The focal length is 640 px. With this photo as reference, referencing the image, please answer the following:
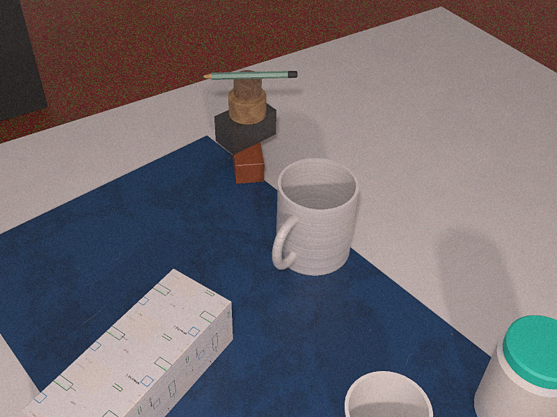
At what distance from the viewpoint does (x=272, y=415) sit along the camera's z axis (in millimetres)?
586

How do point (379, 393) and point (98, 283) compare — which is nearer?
point (379, 393)

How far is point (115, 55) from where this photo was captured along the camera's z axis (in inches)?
96.18

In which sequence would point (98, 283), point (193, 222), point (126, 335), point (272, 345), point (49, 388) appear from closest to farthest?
point (49, 388) → point (126, 335) → point (272, 345) → point (98, 283) → point (193, 222)

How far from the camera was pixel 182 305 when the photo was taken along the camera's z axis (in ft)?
1.956

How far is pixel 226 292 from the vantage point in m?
0.689

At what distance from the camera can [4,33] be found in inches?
76.85

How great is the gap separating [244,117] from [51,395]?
0.396m

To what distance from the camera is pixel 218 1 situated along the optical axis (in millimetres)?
2790

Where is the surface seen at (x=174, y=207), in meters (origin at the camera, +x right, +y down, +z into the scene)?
(-0.127, -0.001, 0.782)

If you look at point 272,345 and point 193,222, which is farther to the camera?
point 193,222

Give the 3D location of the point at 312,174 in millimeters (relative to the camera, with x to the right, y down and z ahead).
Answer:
(38, -38, 715)

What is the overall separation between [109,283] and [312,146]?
339 millimetres

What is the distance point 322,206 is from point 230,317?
194 millimetres

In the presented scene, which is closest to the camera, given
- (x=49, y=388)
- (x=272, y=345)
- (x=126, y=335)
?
(x=49, y=388)

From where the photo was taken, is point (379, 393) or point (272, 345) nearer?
point (379, 393)

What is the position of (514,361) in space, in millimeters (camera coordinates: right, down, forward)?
(188, 122, 512)

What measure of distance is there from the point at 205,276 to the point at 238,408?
0.534ft

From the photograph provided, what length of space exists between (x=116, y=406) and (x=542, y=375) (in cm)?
33.8

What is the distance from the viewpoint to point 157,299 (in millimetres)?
601

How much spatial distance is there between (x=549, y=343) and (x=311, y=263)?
0.258 meters

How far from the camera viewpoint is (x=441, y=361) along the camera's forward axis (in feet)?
2.073

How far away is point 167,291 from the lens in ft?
1.994
